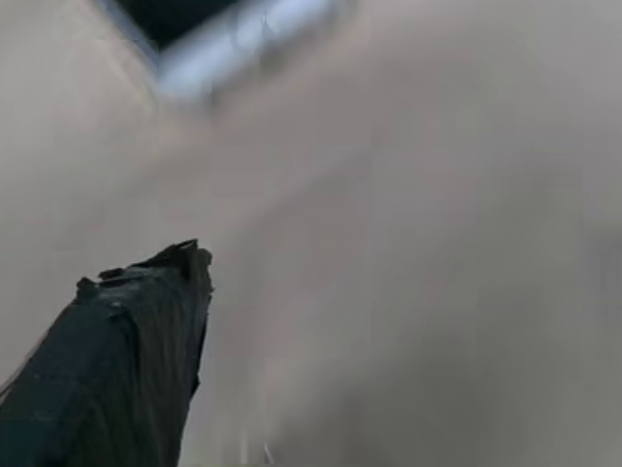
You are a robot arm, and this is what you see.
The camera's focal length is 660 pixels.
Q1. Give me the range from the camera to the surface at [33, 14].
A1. Its depth is about 212 mm.

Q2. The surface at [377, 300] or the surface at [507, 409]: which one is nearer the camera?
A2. That would be the surface at [507, 409].

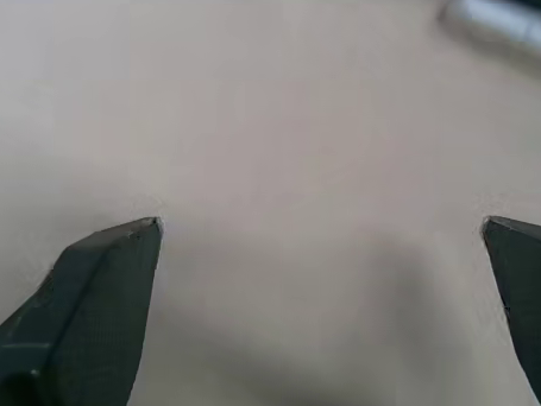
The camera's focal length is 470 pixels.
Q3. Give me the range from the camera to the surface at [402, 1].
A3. Its depth is about 184 mm.

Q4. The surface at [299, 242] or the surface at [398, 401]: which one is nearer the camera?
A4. That would be the surface at [398, 401].

